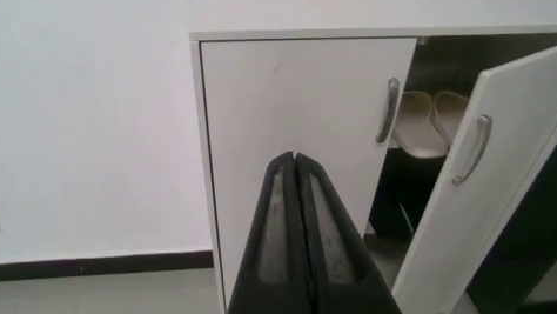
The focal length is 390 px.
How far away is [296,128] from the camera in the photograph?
484 millimetres

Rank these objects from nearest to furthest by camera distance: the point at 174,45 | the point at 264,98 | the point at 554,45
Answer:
the point at 264,98, the point at 554,45, the point at 174,45

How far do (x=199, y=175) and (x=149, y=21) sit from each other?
0.337 m

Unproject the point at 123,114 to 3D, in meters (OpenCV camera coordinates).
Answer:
(-0.304, -0.082, 0.747)

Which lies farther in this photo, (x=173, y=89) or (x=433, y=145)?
(x=173, y=89)

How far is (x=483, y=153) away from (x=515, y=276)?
556 millimetres

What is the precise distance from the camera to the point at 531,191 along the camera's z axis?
0.801 m

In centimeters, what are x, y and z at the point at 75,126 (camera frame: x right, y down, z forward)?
(-40.3, -6.0, 75.1)

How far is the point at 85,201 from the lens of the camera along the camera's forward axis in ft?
2.830

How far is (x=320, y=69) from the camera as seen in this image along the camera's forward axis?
17.41 inches

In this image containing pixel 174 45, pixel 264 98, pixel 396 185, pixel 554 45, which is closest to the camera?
pixel 264 98

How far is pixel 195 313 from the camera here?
0.942 metres

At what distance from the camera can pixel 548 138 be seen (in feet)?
1.856

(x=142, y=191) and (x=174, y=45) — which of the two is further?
(x=142, y=191)

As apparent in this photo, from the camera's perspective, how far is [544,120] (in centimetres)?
52.4

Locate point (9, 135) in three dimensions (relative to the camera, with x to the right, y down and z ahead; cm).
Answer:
(-53.5, -4.2, 74.5)

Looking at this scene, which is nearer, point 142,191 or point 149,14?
point 149,14

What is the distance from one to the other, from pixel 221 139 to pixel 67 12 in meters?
0.388

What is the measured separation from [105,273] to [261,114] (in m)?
0.790

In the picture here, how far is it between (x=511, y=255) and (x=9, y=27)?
3.522 ft

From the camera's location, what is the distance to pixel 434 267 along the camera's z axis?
0.625m

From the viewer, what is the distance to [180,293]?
3.215 feet

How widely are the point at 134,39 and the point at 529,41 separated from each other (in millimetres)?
623
